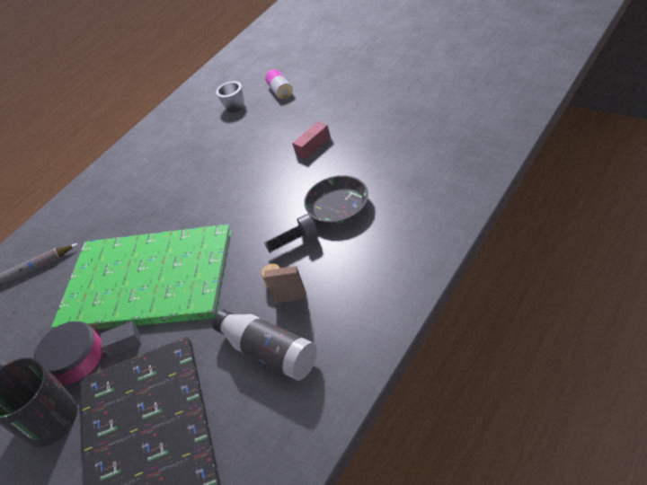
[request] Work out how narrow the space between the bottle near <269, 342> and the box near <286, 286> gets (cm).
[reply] 4
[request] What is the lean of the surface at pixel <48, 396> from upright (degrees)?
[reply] 1
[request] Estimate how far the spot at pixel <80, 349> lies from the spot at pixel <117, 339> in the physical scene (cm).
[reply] 5
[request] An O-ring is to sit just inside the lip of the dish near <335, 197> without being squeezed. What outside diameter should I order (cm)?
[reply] 9
